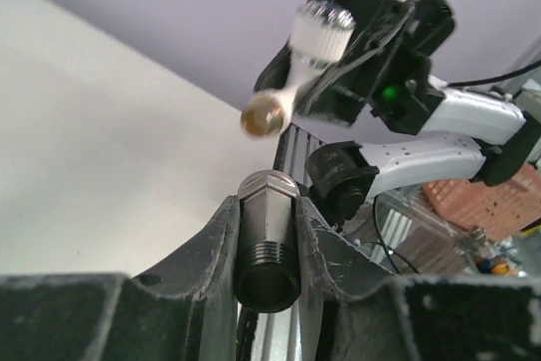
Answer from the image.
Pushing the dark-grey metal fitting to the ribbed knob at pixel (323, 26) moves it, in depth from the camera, farther
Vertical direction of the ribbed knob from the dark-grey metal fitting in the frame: up
